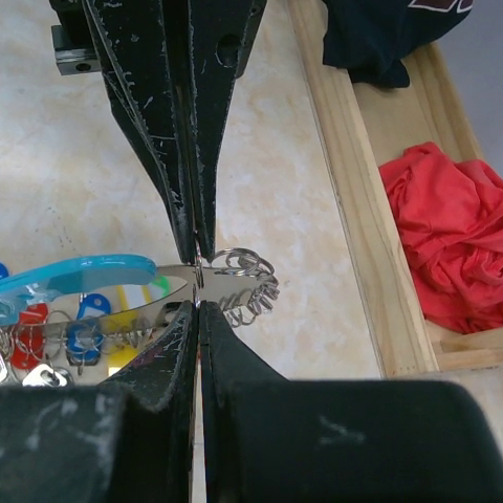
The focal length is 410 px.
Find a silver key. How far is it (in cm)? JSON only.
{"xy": [43, 376], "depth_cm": 26.4}
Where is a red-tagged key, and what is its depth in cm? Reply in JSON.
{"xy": [29, 345], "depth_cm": 26.6}
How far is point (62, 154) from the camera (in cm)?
33.6
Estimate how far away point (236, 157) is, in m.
0.419
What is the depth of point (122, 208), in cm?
34.1
